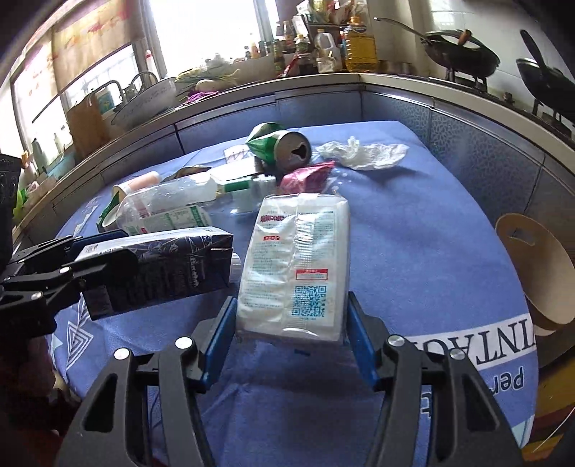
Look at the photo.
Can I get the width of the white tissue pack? That'd be about 6 cm.
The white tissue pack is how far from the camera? Somewhere near 12 cm.
